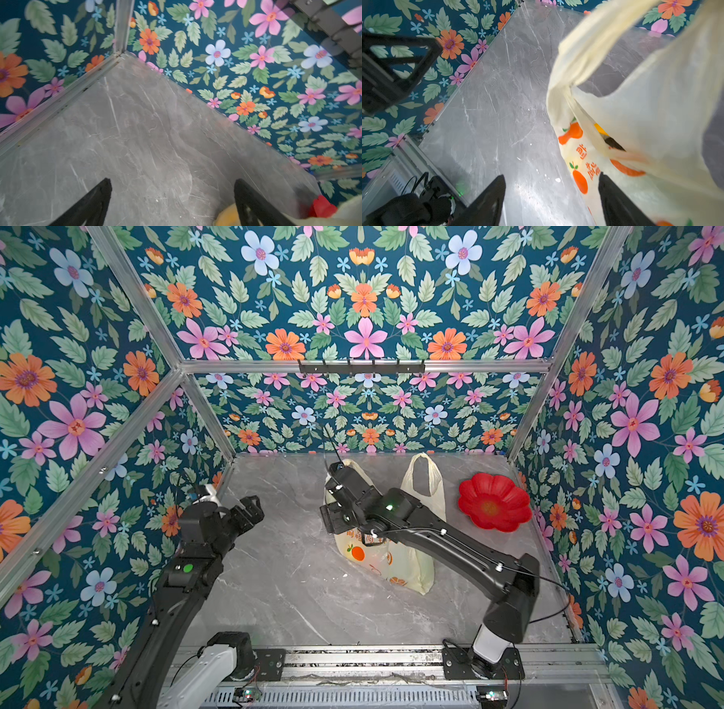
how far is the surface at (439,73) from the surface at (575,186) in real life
615mm
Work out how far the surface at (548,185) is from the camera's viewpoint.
346mm
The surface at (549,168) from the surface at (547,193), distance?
59mm
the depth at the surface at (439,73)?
496mm
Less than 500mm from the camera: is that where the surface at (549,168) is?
Yep
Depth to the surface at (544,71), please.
454mm
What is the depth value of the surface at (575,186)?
333mm
